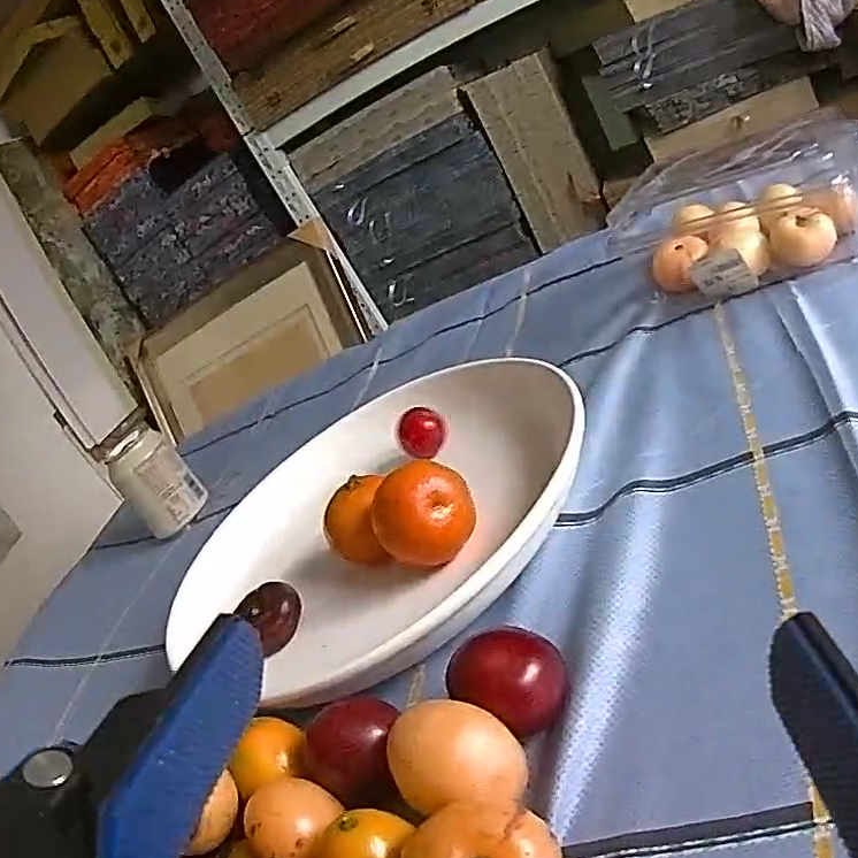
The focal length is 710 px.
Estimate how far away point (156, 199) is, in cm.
153.4
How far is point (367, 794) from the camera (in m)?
0.219
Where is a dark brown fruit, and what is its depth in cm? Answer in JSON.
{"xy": [275, 613], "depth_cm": 32.8}
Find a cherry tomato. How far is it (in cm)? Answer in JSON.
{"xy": [422, 429], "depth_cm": 40.0}
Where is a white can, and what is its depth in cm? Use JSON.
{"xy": [158, 473], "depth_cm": 55.5}
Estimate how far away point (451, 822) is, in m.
0.172
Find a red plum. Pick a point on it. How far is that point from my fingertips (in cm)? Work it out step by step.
Where the fingertips would meet: at (519, 630), depth ≈ 12.9 cm
Red plum: at (511, 676), depth ≈ 22.0 cm
Forward = object depth - fingertip depth = 22.0 - 12.9 = 9.1 cm
Right of the fingertips ≈ -0.2 cm
Down from the fingertips ≈ 4.2 cm
Straight-line distance = √(forward² + right² + down²) = √(9.1² + (-0.2)² + 4.2²) = 10.0 cm
